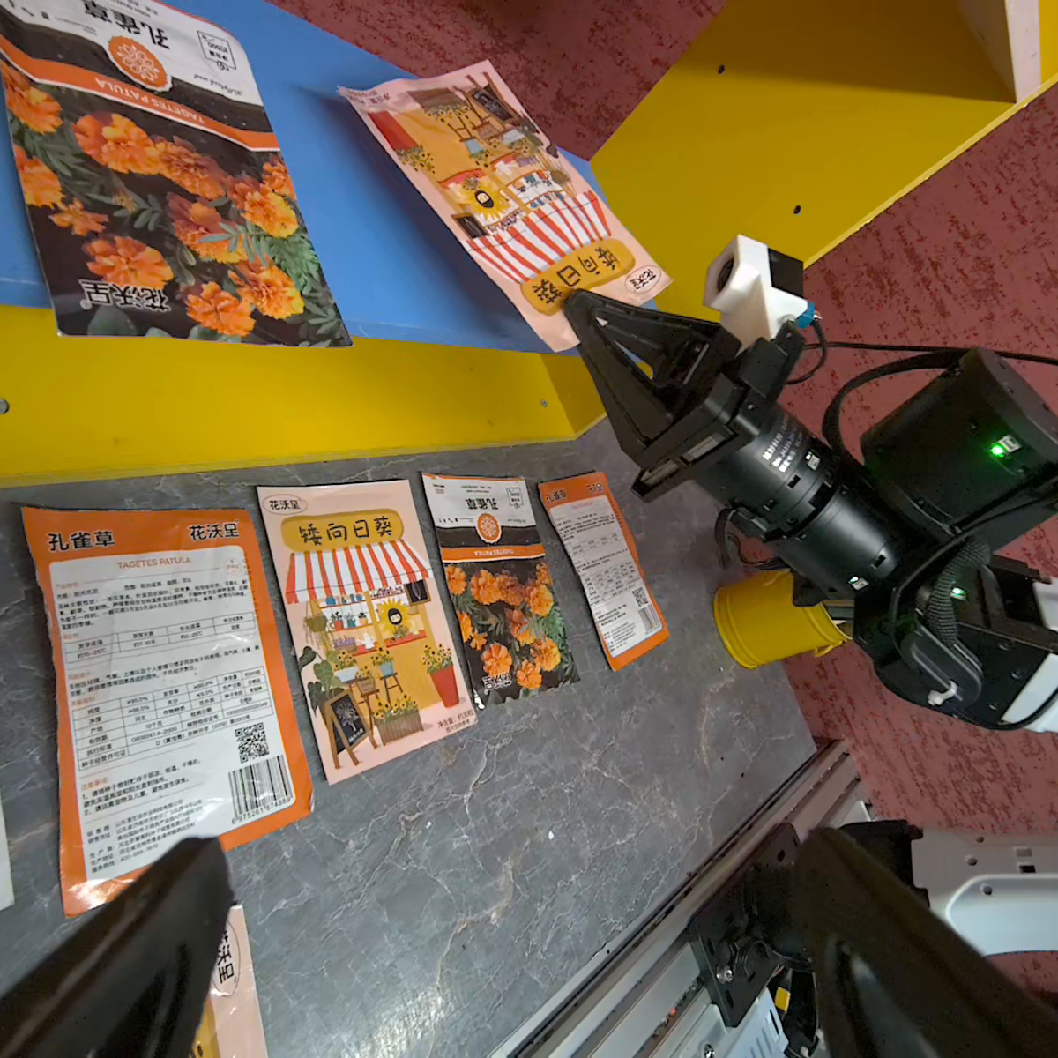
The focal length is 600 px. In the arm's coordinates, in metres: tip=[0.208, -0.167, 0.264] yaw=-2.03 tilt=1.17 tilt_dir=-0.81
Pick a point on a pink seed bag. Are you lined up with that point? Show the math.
Pink seed bag: pixel (511, 192)
Going straight down, the gripper lands at: (142, 908)
Gap right in the image ≈ 0.051 m
Gap up in the image ≈ 0.317 m
Image right, in the arm's axes = (cos(yaw), sin(yaw)) = (cos(-2.03), sin(-2.03)) = (-0.443, -0.896)
Image up, in the arm's axes = (-sin(yaw), cos(yaw)) = (0.896, -0.443)
Move = gap right × image right + gap up × image up = 0.051 × (-0.443, -0.896) + 0.317 × (0.896, -0.443) = (0.261, -0.186) m
Target = tip + move = (0.208, -0.167) + (0.261, -0.186) = (0.469, -0.353) m
Distance to move = √(0.261² + (-0.186)²) = 0.320 m
Lined up (within 0.02 m)? 0.320 ≥ 0.02, so no
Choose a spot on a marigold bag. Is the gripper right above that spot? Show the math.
Marigold bag: pixel (154, 175)
Going straight down, the gripper lands at: (142, 908)
Gap right in the image ≈ -0.096 m, ignoring height (the point only appears right of the landing spot because of the viewpoint)
Gap up in the image ≈ 0.228 m
Image right, in the arm's axes = (cos(yaw), sin(yaw)) = (cos(-2.03), sin(-2.03)) = (-0.443, -0.896)
Image up, in the arm's axes = (-sin(yaw), cos(yaw)) = (0.896, -0.443)
Move = gap right × image right + gap up × image up = -0.096 × (-0.443, -0.896) + 0.228 × (0.896, -0.443) = (0.247, -0.015) m
Target = tip + move = (0.208, -0.167) + (0.247, -0.015) = (0.455, -0.182) m
Distance to move = √(0.247² + (-0.015)²) = 0.247 m
Lined up (within 0.02 m)? 0.247 ≥ 0.02, so no
